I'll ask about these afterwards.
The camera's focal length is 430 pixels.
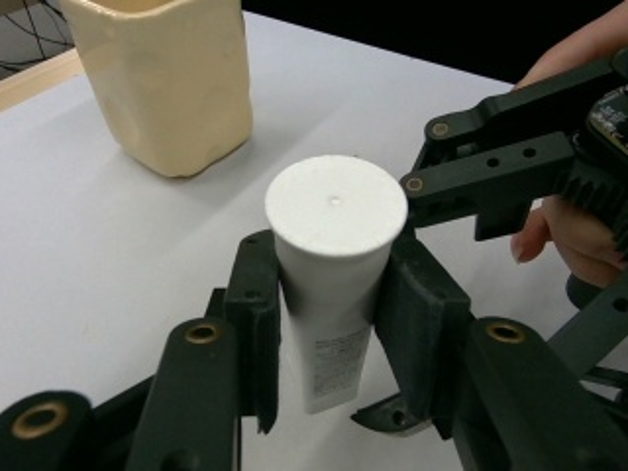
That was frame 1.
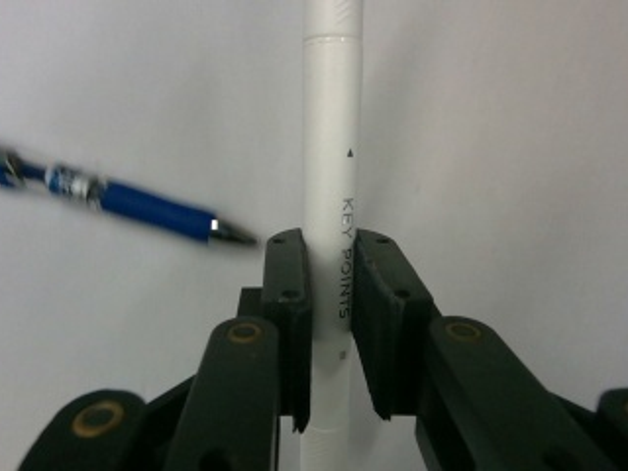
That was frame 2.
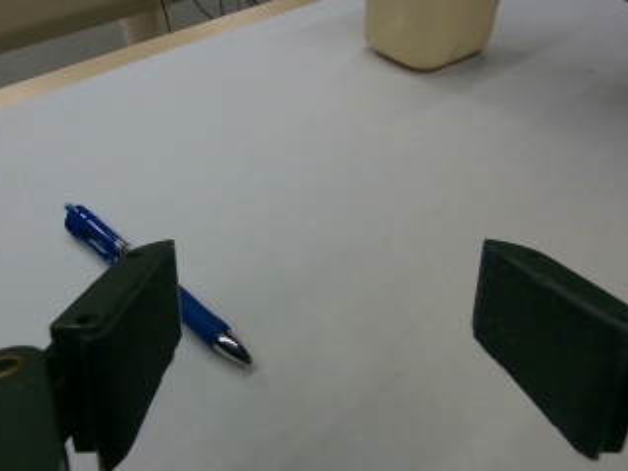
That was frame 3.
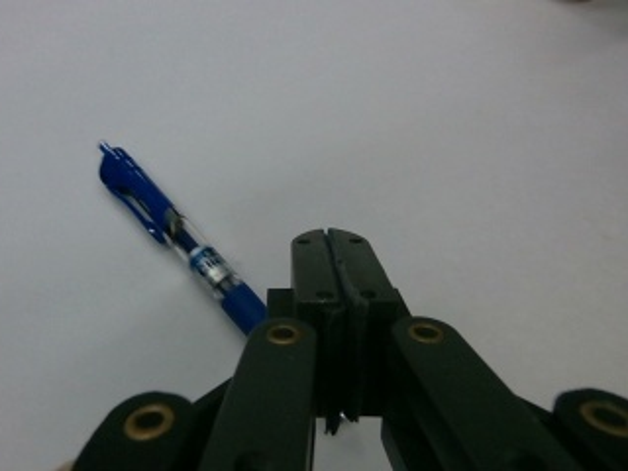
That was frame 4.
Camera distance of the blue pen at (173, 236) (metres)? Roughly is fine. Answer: 0.16m
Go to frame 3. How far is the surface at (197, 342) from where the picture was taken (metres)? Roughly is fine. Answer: 0.18m
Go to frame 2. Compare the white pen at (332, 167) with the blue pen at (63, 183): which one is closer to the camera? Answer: the white pen
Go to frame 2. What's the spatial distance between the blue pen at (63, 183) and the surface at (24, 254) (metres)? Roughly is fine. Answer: 0.03m
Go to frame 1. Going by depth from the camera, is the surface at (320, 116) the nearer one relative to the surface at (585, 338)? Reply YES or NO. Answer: NO
